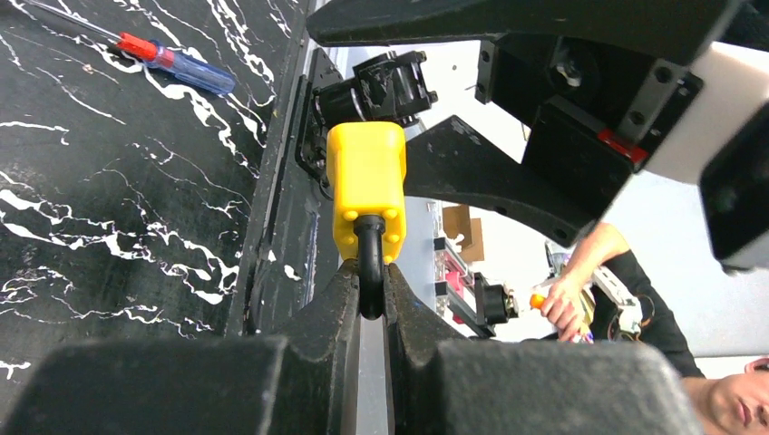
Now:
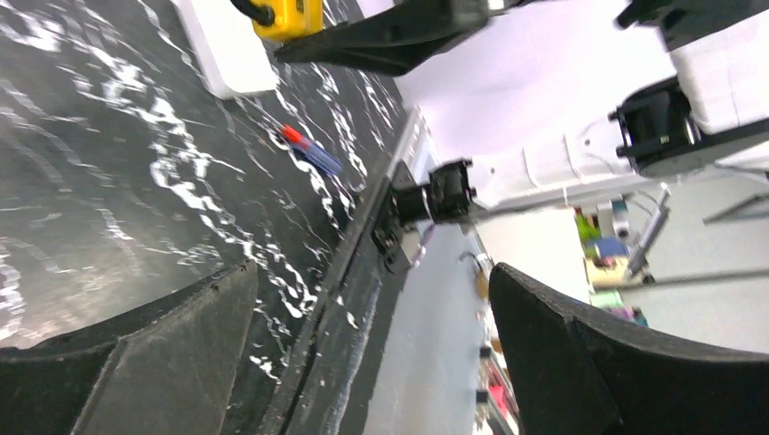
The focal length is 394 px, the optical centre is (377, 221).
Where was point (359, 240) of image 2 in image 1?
[281, 170]
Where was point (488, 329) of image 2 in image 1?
[439, 217]
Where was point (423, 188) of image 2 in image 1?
[352, 85]
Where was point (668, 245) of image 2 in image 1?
hidden
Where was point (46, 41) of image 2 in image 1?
out of view
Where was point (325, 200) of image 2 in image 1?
[221, 133]
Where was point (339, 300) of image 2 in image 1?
[270, 255]
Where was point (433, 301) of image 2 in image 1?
hidden
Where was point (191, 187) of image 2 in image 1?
out of view
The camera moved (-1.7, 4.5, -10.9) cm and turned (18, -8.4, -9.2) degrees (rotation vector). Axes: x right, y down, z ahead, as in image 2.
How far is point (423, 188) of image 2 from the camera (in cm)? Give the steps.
In image 1: (352, 85)
Lens distortion: small
With the camera's turn undone = (352, 85) rotated by (-18, 8.4, 9.2) degrees = (421, 216)
Shift in y = 216 - 188 = 28 px
Pixels from centre = 216 - 221 = -5 px
Depth = (focal length * move down - pixels from centre * move ahead) / shift = (394 * 4.5 - (-5) * (-10.9)) / 28 = (1773 - 54.5) / 28 = 1718.5 / 28 = 61.4 cm
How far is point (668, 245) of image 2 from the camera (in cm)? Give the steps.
In image 1: hidden, so can't triangulate
Estimated depth ~ 287.4 cm
